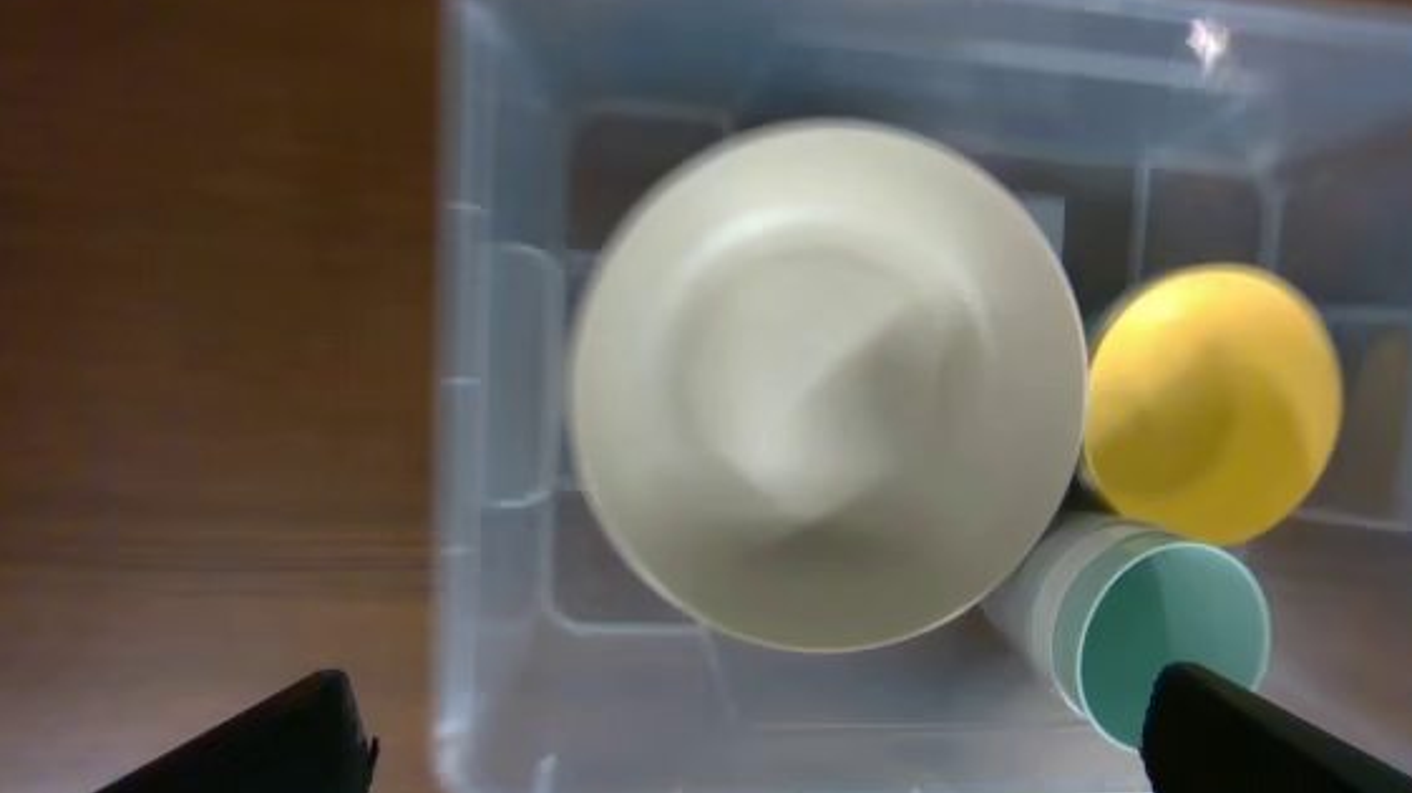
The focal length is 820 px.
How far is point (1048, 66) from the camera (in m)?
0.30
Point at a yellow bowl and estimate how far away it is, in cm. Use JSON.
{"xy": [1211, 391], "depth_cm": 38.0}
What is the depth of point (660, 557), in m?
0.32
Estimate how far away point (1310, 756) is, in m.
0.07
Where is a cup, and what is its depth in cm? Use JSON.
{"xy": [1169, 587], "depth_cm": 29.9}
